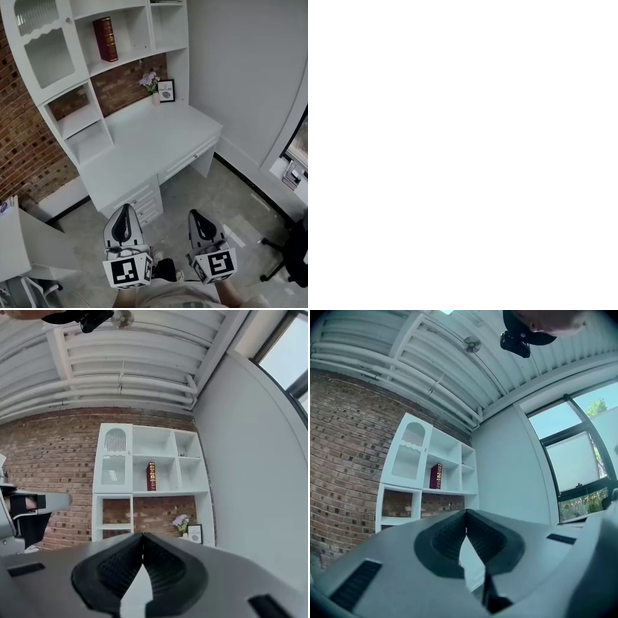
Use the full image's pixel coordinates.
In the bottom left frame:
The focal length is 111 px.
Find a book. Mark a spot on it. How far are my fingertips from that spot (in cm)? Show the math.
Where the fingertips would meet: pixel (134, 532), depth: about 10.7 cm
Book: pixel (151, 476), depth: about 95.4 cm
Ahead = object depth - fingertip depth = 95.4 - 10.7 = 84.7 cm
Right of the fingertips: about 9.4 cm
Down from the fingertips: about -8.4 cm
Total distance = sqrt(ahead^2 + right^2 + down^2) = sqrt(84.7^2 + 9.4^2 + (-8.4)^2) = 85.6 cm
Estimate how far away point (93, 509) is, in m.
0.750
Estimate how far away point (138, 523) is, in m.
1.058
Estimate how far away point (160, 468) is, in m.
1.169
